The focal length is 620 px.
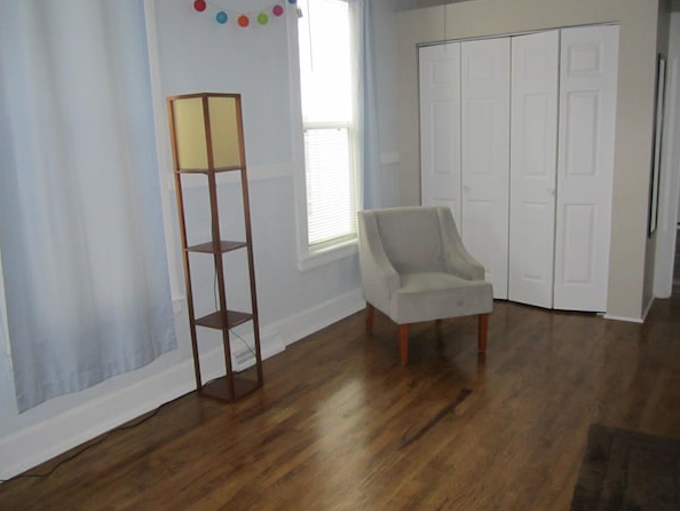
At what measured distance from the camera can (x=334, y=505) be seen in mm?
2308

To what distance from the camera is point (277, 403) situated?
3175mm

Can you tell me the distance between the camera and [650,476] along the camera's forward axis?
2042 mm

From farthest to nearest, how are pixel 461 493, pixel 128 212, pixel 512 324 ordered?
pixel 512 324, pixel 128 212, pixel 461 493

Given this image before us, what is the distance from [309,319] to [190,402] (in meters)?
1.22

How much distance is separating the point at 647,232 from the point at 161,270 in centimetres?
314

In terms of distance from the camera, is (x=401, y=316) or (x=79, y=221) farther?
(x=401, y=316)

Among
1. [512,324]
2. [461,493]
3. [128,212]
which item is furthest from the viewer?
[512,324]

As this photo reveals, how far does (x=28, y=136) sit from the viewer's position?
8.02ft

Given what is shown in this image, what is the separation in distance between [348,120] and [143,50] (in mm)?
1873

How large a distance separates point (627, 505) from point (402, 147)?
11.7 ft

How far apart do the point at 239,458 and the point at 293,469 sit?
0.83ft

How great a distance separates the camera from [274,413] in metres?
3.08

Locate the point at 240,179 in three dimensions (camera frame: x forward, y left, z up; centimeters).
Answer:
(344, 54, 42)

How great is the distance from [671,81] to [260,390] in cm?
362

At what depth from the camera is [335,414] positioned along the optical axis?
9.99 ft

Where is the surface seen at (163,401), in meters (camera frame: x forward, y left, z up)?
(3.20, 0.91, -0.75)

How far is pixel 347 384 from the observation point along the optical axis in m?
3.39

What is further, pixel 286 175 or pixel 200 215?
pixel 286 175

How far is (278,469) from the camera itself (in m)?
2.57

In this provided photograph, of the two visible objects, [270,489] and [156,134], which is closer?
[270,489]

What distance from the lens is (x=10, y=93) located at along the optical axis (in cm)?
238

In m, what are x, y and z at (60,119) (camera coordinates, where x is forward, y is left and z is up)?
(2.56, 1.15, 0.56)
